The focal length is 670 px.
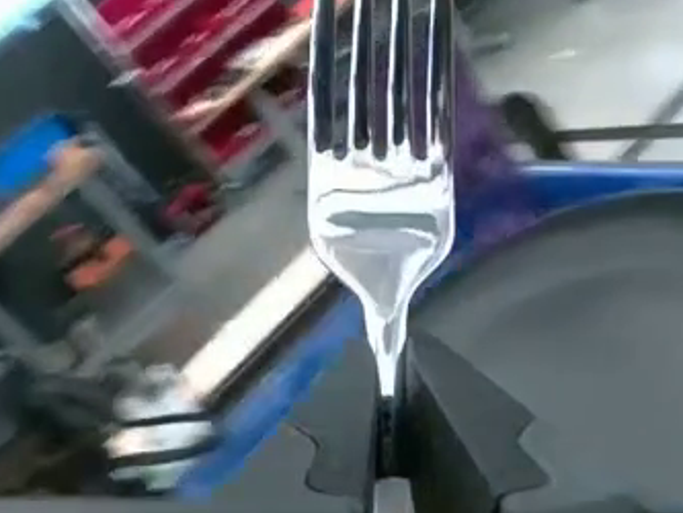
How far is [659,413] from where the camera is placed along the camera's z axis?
0.289 m

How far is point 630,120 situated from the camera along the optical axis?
2.303 metres

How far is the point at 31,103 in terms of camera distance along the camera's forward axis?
11.657 ft

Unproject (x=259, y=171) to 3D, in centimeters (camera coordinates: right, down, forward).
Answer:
(-49.5, -50.8, 395.2)

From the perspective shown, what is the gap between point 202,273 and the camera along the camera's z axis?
358.4 cm

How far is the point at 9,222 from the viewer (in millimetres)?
2283

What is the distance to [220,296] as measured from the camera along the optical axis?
3276mm

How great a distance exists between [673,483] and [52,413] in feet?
1.166

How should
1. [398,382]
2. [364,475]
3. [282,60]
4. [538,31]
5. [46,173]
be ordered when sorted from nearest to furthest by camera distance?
[364,475]
[398,382]
[46,173]
[282,60]
[538,31]

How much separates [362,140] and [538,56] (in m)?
3.372

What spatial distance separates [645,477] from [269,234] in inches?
130.47

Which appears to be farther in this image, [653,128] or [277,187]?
[277,187]

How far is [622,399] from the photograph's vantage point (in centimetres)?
30.6

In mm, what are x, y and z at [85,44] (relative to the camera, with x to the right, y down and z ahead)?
(-1427, -1179, 3611)

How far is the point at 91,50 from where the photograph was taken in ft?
11.891

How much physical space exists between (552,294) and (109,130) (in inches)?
144.91

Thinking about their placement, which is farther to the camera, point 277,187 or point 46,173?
point 277,187
